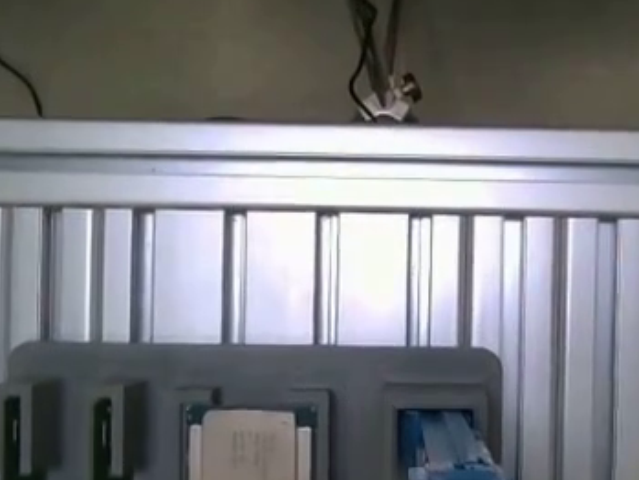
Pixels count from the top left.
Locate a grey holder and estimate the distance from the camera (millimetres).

(260,376), 297 mm

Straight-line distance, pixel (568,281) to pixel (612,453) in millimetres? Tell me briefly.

A straight line from pixel (568,281) to pixel (612,453) would be 75 mm long.

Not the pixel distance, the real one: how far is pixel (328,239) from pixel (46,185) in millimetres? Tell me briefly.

The 3D distance between pixel (328,239) and pixel (46,185) comes to 122 mm.

